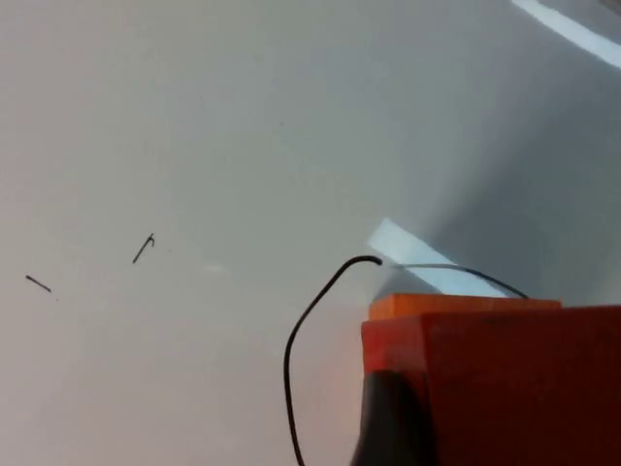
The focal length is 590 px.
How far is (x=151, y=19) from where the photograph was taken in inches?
9.59

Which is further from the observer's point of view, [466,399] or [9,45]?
[9,45]

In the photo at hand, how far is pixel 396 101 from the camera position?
0.794ft

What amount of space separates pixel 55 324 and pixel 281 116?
11.7cm

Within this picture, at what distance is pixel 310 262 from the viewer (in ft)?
0.754

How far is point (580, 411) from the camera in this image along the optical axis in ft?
0.347

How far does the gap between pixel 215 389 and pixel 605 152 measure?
18.1cm

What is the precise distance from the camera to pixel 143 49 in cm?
24.1

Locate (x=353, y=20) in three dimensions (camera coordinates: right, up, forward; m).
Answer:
(0.017, 0.092, 0.247)

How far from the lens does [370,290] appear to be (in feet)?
0.750

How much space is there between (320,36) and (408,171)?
66 millimetres

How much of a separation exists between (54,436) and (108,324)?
0.043 metres

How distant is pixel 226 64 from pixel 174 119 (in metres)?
0.031

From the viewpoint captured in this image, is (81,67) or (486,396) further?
(81,67)

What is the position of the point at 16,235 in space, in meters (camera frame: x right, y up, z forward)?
(-0.113, 0.003, 0.228)

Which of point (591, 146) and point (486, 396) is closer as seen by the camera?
point (486, 396)

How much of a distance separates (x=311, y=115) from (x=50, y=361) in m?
0.136

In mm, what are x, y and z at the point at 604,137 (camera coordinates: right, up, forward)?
(119, 43, 245)

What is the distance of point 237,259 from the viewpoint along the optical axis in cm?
22.9

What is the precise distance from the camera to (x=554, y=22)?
0.826ft

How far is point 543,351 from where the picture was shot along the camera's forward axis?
0.355 feet
